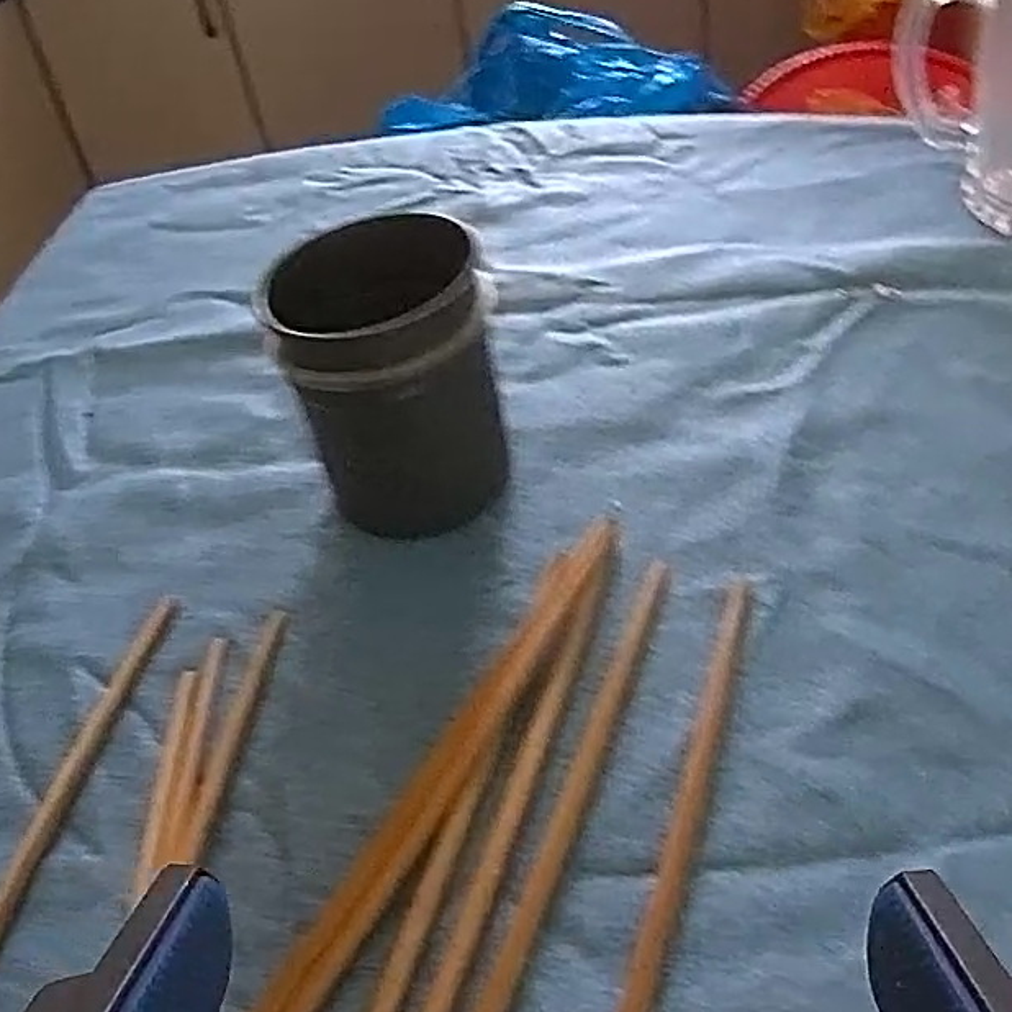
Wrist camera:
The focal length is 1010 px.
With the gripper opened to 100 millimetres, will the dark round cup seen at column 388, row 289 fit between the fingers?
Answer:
yep
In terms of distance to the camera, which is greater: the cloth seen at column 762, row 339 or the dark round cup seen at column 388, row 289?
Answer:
the cloth
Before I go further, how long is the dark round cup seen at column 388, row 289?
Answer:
12.5 centimetres
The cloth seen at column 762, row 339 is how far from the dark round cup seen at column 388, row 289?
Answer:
17.4 centimetres
